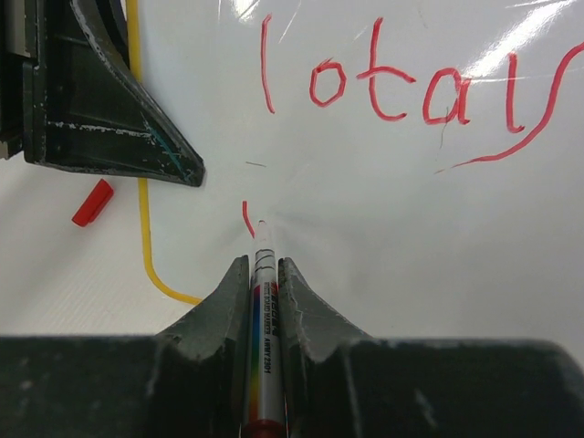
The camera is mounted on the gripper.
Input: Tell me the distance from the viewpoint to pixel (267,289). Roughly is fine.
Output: 13 centimetres
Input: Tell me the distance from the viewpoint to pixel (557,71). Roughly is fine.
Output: 17 centimetres
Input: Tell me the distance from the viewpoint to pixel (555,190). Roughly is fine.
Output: 19 centimetres
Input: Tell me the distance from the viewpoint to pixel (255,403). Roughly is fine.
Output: 9 centimetres
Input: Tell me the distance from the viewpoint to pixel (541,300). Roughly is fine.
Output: 21 centimetres
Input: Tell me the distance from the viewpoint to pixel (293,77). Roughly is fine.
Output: 19 centimetres
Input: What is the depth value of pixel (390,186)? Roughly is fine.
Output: 20 centimetres
